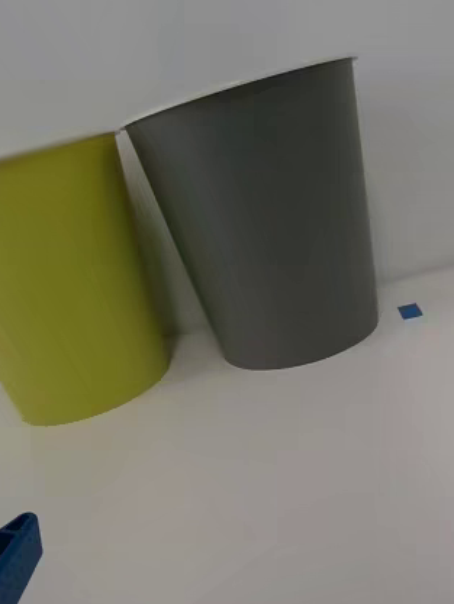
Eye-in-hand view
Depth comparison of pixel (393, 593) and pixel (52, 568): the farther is pixel (52, 568).
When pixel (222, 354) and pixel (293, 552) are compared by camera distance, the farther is pixel (222, 354).
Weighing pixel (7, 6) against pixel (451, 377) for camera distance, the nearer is pixel (451, 377).
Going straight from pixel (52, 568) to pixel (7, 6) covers 51.2 cm.
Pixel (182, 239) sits 49.6 cm from the camera.
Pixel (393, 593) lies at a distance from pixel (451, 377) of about 20.3 cm.
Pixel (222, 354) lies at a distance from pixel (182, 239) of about 13.6 cm.
